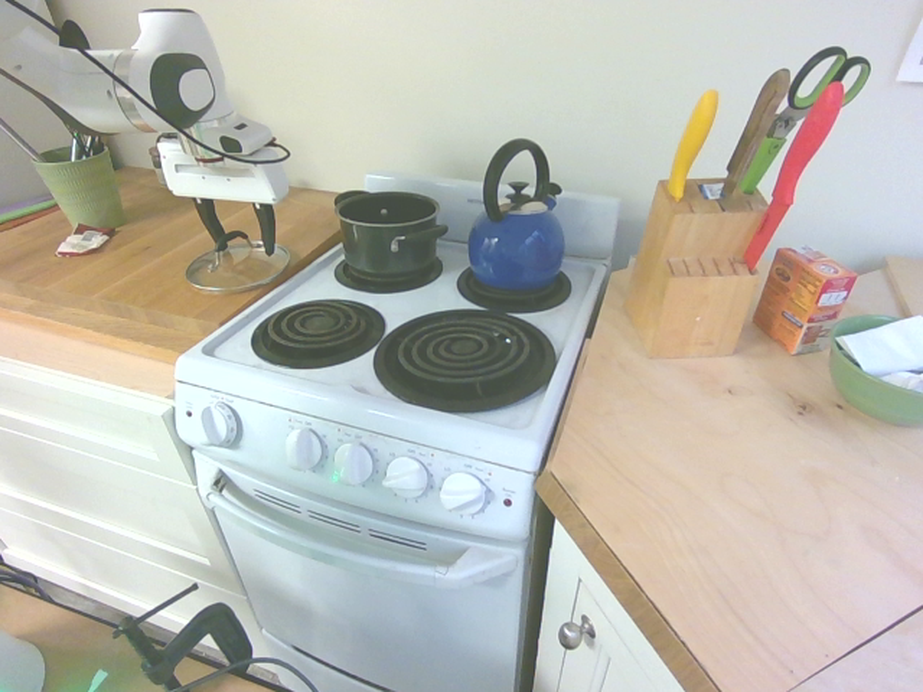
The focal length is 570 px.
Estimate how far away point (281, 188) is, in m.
0.835
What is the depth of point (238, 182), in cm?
83.3
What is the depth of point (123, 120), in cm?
68.6
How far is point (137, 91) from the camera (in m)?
0.657
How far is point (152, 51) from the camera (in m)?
0.662
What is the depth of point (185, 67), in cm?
67.5
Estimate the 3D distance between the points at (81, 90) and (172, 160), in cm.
18.3
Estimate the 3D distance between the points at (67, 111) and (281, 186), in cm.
26.4
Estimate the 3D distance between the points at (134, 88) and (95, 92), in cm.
5.2
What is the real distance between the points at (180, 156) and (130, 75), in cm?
18.9
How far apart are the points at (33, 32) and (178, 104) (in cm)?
14.9
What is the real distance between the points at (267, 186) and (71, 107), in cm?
24.0
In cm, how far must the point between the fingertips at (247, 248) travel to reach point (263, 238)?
5.7
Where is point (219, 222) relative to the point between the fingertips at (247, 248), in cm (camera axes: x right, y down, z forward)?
-3.9, -4.0, -1.4
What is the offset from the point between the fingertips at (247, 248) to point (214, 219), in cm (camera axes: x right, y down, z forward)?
-4.3, -4.1, -2.7
